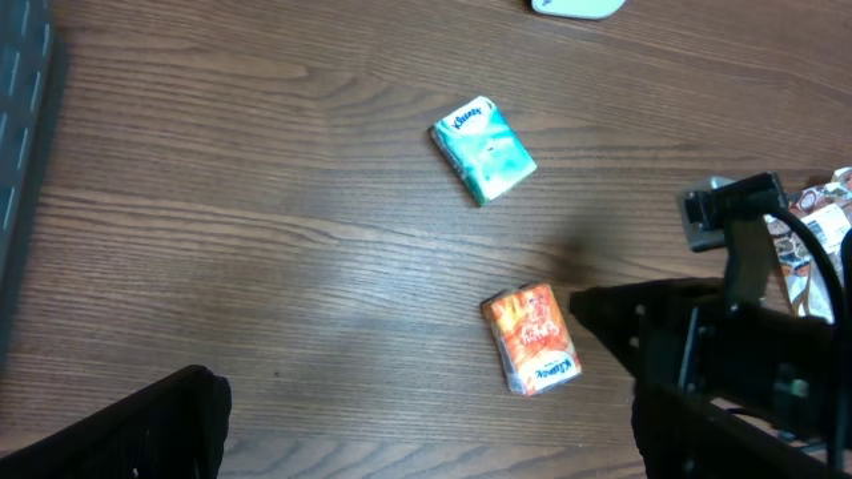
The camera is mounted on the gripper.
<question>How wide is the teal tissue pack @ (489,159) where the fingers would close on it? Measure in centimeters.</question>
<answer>Approximately 5.5 centimeters</answer>
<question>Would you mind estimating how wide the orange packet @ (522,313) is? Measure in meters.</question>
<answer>Approximately 0.054 meters</answer>
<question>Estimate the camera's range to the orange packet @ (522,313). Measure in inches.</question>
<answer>Approximately 12.9 inches</answer>
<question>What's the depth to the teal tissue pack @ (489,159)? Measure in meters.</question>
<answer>Approximately 0.337 meters</answer>
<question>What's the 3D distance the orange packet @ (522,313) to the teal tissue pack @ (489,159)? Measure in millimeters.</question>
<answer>Approximately 121 millimeters</answer>
